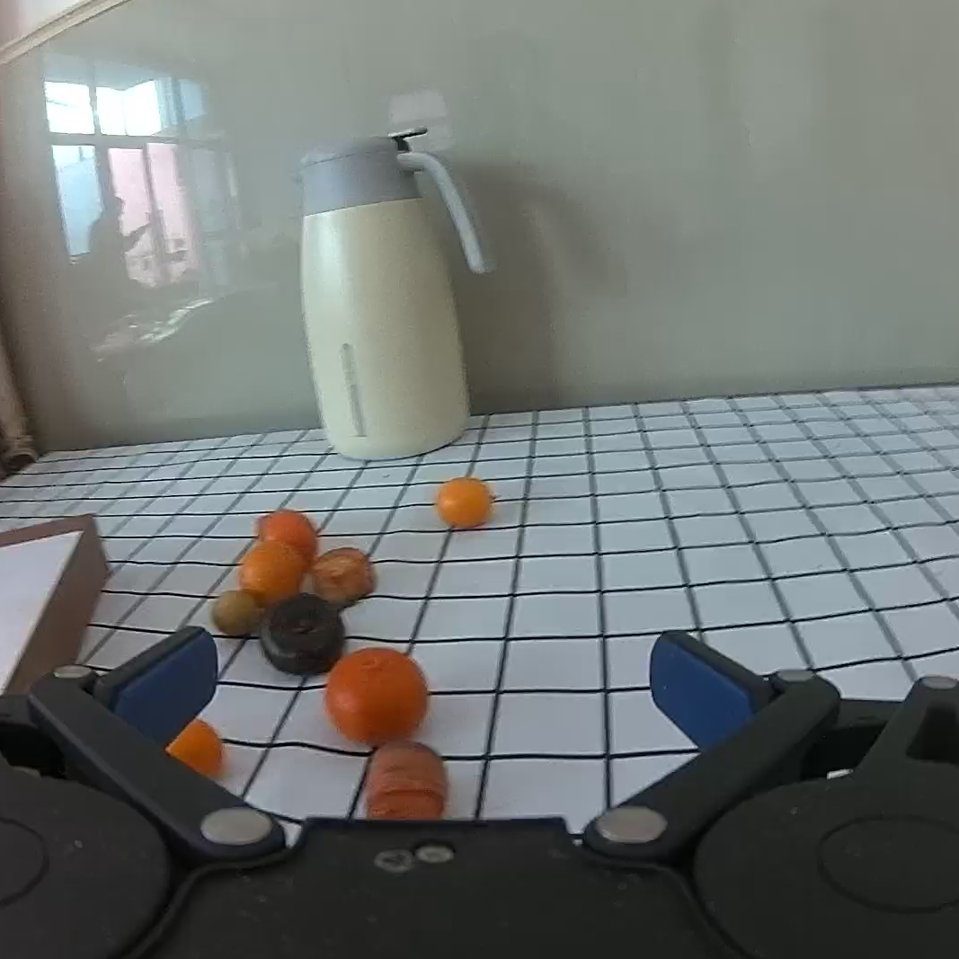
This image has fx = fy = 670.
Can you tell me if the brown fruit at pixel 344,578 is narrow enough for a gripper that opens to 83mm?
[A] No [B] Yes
[B] Yes
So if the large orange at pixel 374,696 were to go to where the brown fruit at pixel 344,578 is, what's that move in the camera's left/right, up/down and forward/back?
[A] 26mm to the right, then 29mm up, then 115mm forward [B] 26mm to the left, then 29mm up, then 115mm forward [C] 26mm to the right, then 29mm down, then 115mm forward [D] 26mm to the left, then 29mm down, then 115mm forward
[B] 26mm to the left, then 29mm up, then 115mm forward
